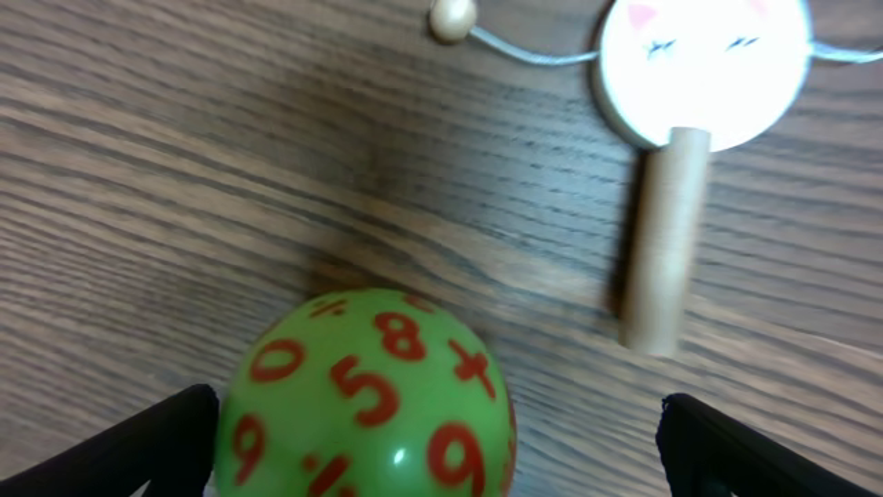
Query: In which lateral direction, left or right, does the green numbered ball sit relative to the gripper?
Result: left
